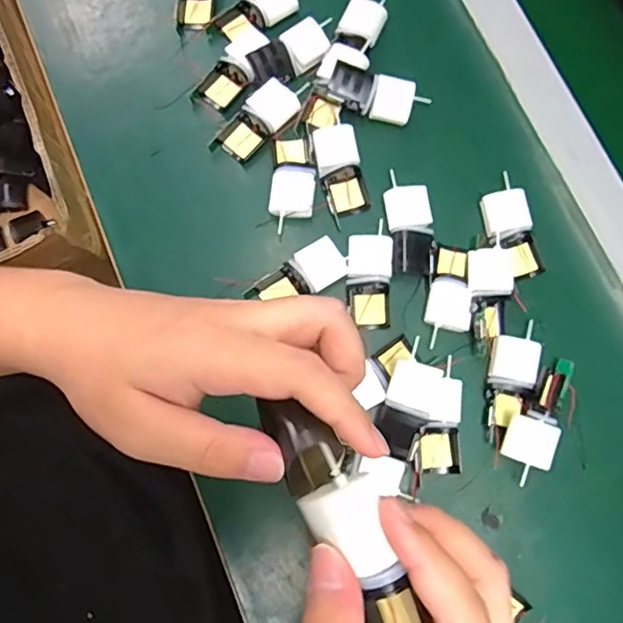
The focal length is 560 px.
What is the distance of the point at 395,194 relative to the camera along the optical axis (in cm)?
47.4

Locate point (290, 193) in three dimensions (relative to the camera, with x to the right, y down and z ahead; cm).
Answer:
(-1.8, -10.2, 47.9)

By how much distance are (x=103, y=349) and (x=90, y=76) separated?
38.3 cm

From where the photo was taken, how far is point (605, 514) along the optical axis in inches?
17.63

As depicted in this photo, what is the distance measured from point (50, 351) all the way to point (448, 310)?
1.023 ft

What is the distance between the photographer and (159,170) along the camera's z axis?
19.25 inches

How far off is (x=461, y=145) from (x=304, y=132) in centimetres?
14.1

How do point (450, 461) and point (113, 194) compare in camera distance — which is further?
point (113, 194)

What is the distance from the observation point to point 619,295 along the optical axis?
0.474 meters

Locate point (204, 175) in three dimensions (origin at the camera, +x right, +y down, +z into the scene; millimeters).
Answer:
(-95, -122, 497)

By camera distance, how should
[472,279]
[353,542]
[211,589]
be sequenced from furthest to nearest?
[472,279] > [211,589] > [353,542]

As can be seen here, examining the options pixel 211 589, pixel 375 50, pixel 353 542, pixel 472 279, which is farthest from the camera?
pixel 375 50

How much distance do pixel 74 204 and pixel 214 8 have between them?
0.241 metres

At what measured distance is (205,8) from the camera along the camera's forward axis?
1.754ft

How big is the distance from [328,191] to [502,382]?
21.7cm

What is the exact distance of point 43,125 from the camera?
0.467m

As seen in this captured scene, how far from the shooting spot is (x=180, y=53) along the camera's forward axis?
51.9 centimetres

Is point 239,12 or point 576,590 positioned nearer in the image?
point 576,590

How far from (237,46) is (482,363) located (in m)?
0.355

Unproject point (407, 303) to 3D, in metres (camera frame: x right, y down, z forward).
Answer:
(0.081, -0.007, 0.468)

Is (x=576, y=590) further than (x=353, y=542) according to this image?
Yes

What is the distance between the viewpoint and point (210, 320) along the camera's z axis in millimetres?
231

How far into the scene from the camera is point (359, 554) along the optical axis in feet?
0.705
